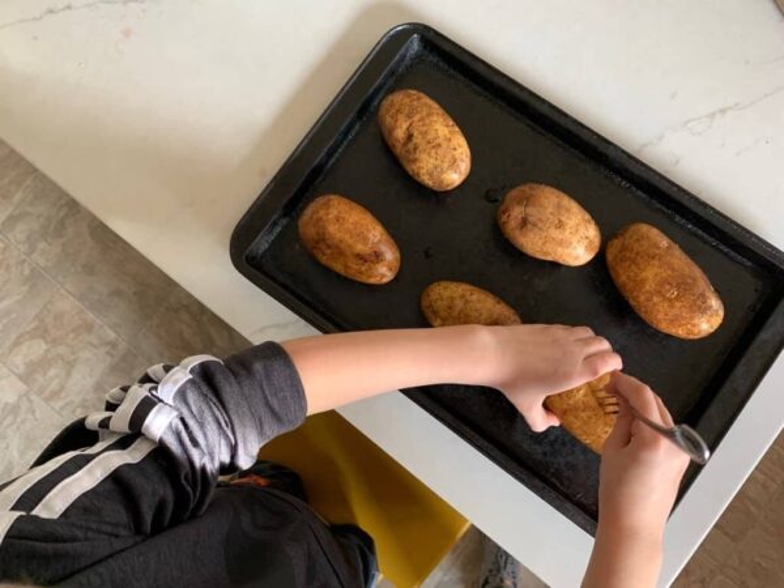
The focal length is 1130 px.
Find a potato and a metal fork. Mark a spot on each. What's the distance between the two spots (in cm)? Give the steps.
Potato: pixel (663, 282), depth ≈ 110.1 cm
Metal fork: pixel (668, 433), depth ≈ 91.4 cm
Offset across the image ≈ 13.0 cm
Depth offset = 110.1 - 91.4 = 18.7 cm
Total distance = sqrt(offset across the image^2 + depth offset^2) = sqrt(13.0^2 + 18.7^2) = 22.8 cm
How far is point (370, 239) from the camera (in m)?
1.137
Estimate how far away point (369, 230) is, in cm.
114.2
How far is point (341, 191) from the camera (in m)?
1.193
